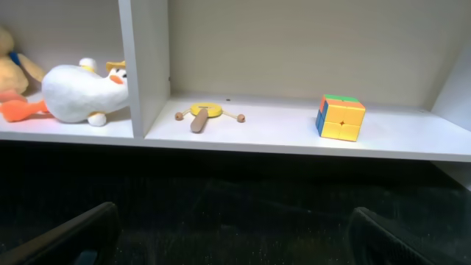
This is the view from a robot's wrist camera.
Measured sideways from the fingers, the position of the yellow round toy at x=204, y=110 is 5 centimetres to the left.
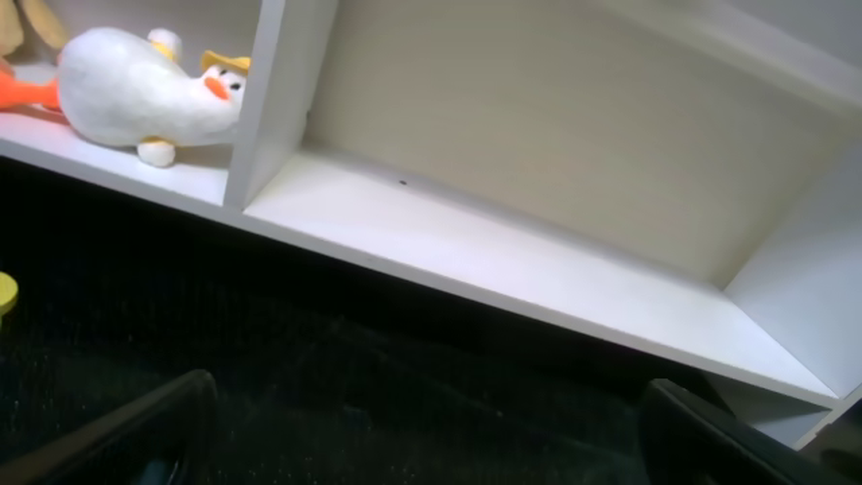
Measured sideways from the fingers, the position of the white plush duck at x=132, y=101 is 20 centimetres to the left.
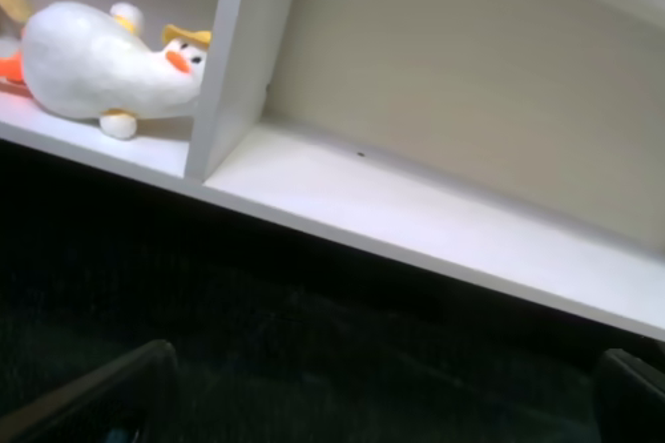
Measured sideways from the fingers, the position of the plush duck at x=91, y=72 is 20 centimetres to the left.
